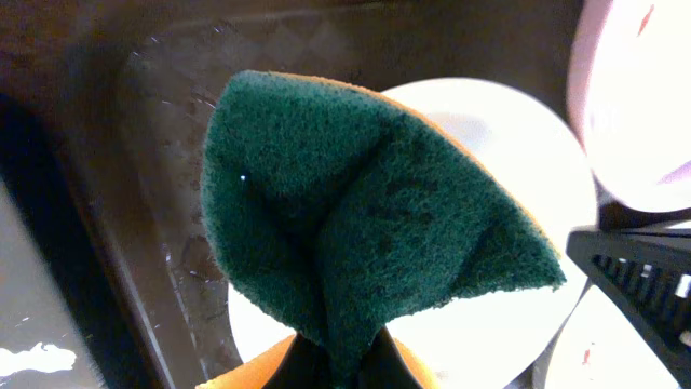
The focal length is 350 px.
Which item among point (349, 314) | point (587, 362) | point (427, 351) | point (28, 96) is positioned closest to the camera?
point (349, 314)

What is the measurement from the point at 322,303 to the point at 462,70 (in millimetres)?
130

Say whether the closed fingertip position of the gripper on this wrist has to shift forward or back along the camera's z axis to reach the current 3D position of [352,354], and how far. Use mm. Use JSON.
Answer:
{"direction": "back", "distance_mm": 29}

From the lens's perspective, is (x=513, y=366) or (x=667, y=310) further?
(x=513, y=366)

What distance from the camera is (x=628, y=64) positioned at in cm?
17.8

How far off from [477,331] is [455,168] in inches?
6.60

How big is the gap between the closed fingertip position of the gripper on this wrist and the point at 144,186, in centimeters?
10.0

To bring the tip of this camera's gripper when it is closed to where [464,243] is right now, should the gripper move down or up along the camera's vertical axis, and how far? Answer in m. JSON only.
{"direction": "up", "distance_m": 0.024}

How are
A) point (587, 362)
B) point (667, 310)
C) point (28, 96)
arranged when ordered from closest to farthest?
point (28, 96) → point (667, 310) → point (587, 362)

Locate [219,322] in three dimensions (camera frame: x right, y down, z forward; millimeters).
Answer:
(-61, 62, 169)

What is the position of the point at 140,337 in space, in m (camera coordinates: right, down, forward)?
(-0.094, 0.065, 0.158)

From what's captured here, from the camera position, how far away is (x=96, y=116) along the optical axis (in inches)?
5.06

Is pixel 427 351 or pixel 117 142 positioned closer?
pixel 117 142

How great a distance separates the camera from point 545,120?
15.8 cm

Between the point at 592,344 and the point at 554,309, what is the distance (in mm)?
59

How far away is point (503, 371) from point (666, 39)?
0.20 m

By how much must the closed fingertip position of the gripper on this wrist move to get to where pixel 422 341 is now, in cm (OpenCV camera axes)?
(4.5, 5.1, 10.6)

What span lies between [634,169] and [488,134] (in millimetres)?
110

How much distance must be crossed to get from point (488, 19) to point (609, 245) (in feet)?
0.39

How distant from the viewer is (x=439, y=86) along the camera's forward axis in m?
0.14

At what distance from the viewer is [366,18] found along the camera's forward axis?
0.14 metres

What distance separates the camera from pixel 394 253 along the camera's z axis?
72 millimetres

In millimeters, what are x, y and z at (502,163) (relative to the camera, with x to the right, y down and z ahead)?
(77, -16, 173)

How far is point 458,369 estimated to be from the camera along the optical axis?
20.4 centimetres

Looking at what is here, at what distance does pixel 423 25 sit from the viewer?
0.15m

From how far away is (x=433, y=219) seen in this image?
0.07 m

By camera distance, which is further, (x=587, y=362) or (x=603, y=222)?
(x=587, y=362)
